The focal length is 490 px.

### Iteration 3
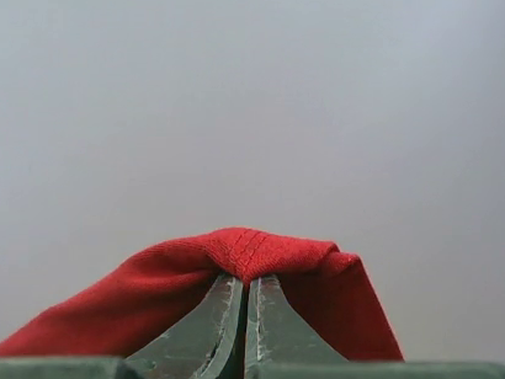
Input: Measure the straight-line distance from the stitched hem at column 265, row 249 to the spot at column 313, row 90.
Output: around 61.6 cm
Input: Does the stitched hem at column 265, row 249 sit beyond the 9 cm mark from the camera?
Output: yes
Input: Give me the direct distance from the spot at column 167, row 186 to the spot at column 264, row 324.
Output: around 72.0 cm

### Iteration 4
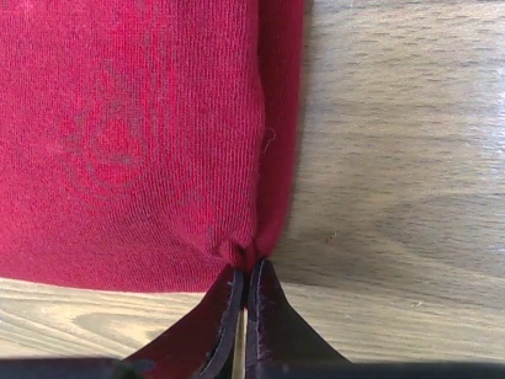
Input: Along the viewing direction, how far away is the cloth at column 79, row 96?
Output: around 12.8 cm
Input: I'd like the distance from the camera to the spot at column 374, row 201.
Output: around 12.6 cm
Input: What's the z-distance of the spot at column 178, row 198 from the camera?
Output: around 13.3 cm
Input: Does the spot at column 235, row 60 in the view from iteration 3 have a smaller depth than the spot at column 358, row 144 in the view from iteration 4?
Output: no
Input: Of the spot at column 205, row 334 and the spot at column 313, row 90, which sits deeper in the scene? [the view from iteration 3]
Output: the spot at column 313, row 90
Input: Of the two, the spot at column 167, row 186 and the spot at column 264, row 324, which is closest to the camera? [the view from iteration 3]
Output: the spot at column 264, row 324
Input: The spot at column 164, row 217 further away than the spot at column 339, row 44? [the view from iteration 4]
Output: yes
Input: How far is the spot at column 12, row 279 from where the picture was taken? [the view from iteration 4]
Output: around 20.0 cm
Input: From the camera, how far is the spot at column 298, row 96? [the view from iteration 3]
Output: around 72.7 cm
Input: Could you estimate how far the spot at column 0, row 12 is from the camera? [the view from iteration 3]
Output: around 76.0 cm
